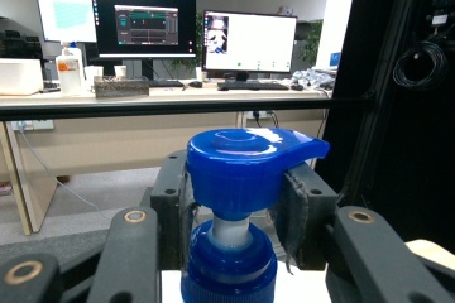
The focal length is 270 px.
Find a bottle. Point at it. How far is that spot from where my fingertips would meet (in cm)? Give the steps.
Where the fingertips would meet: pixel (233, 167), depth ≈ 11.2 cm
Bottle: pixel (67, 66), depth ≈ 127.3 cm
Forward = object depth - fingertip depth = 127.3 - 11.2 = 116.1 cm
Right of the fingertips ≈ -66.4 cm
Down from the fingertips ≈ -40.5 cm
Distance = √(forward² + right² + down²) = √(116.1² + (-66.4)² + (-40.5)²) = 139.7 cm
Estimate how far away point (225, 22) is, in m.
1.68
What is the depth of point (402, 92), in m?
1.19
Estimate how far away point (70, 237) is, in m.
1.49
